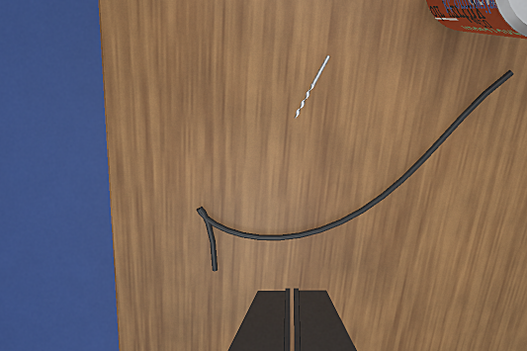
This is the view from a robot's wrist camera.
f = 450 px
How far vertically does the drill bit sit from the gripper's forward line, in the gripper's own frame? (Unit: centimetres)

4.1 cm up

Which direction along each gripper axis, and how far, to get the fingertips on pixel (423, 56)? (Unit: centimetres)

10.1 cm to the right, then 6.1 cm up, then 23.7 cm forward

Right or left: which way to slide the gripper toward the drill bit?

right

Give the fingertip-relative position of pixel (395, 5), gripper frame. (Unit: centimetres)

7.6 cm to the right, then 9.8 cm up, then 23.5 cm forward

